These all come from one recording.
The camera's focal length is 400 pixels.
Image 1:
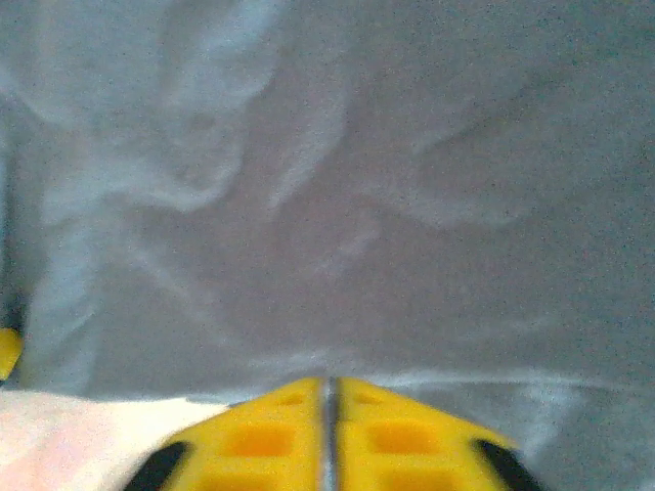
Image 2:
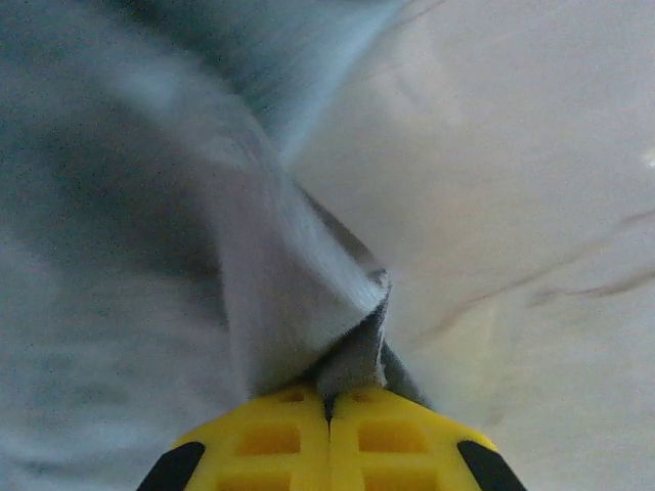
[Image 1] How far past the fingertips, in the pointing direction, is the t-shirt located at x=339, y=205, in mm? 91 mm
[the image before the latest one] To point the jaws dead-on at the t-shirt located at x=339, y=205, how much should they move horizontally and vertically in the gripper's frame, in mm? 5 mm right; 14 mm up
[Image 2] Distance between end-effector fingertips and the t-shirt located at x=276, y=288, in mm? 33 mm
